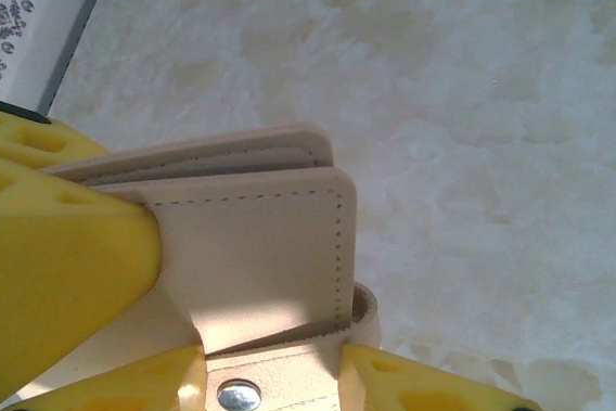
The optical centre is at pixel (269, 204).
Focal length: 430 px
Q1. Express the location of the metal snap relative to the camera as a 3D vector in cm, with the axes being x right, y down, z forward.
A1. -0.7, 4.5, 9.8

